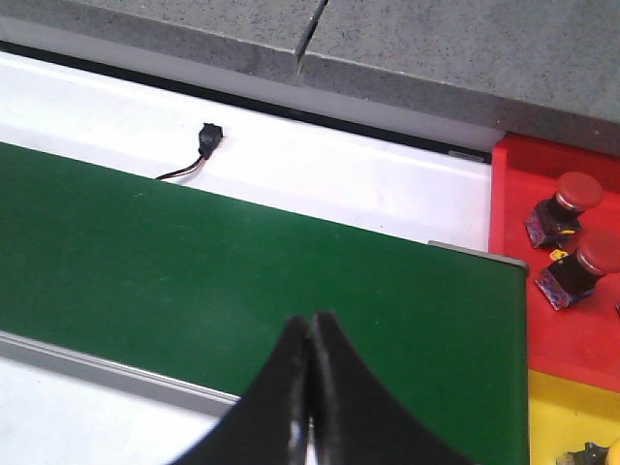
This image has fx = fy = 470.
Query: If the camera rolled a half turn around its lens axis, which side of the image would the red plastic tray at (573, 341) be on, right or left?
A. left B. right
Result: A
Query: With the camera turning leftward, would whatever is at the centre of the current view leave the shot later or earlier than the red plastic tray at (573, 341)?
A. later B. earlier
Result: A
